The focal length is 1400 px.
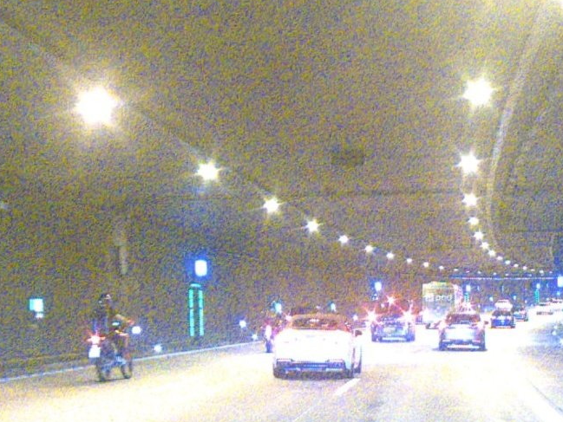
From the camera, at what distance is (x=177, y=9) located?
694 inches

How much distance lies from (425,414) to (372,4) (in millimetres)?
6055

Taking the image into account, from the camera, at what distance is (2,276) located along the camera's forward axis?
3475 cm

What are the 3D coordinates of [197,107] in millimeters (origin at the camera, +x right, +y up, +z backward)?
(-1505, 1770, -25863)

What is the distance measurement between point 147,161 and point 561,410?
15.8m

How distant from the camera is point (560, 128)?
29776 mm

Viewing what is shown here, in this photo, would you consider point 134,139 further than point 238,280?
No

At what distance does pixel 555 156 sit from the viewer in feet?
115

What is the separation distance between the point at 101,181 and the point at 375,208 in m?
14.6

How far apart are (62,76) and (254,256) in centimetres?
4926

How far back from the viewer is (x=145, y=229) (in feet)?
164

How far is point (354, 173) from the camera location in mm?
38656

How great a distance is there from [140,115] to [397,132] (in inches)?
259

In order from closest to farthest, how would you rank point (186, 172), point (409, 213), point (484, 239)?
point (186, 172) → point (409, 213) → point (484, 239)

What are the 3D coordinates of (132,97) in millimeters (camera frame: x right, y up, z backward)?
(-2538, 1852, -24693)

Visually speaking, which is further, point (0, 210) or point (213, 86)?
point (0, 210)

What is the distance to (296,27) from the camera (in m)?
18.8

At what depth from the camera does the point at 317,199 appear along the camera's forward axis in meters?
46.9

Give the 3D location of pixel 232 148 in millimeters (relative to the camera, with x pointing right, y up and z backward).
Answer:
(-1097, 1348, -32265)

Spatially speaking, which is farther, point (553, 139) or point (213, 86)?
point (553, 139)

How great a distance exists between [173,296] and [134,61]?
33013 mm

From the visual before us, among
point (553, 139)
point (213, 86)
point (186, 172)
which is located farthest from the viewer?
point (186, 172)

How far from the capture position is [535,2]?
17316 millimetres
